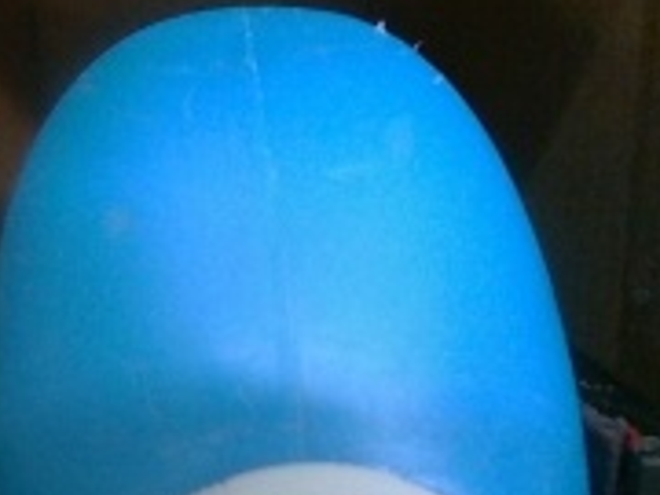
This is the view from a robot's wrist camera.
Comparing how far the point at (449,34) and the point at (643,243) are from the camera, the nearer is the point at (643,243).
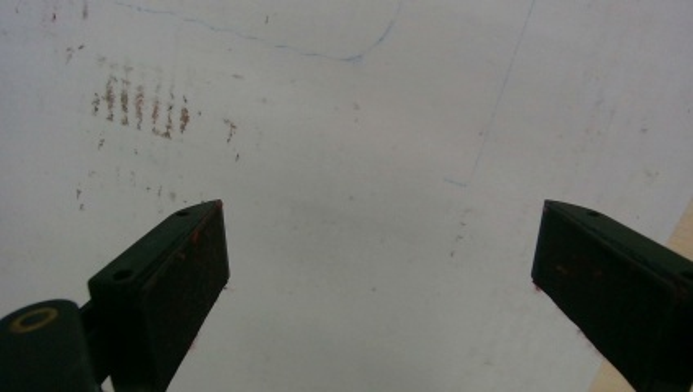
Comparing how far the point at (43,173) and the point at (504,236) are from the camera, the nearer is the point at (504,236).
